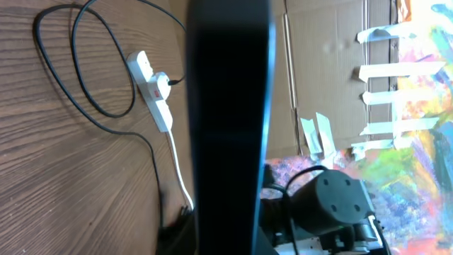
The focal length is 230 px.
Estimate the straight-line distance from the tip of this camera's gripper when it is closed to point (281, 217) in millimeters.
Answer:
214

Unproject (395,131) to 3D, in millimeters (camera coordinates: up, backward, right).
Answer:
(-16, -1026, 758)

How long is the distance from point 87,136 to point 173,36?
25.66 inches

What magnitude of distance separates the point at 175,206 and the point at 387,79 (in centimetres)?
97.5

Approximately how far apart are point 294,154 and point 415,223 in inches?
28.84

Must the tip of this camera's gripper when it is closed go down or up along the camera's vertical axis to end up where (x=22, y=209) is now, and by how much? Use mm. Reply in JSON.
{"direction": "down", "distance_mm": 45}

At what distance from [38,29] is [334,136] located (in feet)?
3.48

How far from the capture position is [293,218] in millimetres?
277

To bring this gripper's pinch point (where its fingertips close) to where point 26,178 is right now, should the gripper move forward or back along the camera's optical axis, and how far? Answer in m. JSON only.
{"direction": "forward", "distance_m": 0.135}

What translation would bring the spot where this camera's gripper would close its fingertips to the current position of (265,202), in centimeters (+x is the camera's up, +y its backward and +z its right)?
(-6.3, -20.4, 5.0)

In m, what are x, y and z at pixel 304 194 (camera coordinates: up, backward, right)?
(-0.075, -0.260, 0.087)

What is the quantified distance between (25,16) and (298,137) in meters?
0.98

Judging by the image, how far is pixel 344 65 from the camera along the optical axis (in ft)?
3.11

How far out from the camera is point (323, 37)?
3.015ft

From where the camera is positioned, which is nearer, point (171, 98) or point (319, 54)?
point (171, 98)

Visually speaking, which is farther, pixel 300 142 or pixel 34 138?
pixel 300 142

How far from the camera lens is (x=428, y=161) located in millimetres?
1063

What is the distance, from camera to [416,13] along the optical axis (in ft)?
2.87

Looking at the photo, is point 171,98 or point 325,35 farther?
point 325,35

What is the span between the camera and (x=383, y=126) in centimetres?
102.1

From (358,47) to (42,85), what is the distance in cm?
103.2

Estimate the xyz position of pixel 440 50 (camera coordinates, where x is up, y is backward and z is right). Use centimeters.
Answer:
(31.0, -91.6, 85.8)

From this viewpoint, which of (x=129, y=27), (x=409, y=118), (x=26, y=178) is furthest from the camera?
(x=409, y=118)

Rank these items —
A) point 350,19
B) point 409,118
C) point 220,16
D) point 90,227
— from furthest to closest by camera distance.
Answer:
point 409,118, point 350,19, point 90,227, point 220,16

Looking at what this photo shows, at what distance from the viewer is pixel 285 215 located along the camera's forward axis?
0.931 feet

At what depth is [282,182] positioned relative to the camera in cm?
111.5

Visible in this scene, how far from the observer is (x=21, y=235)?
0.709 ft
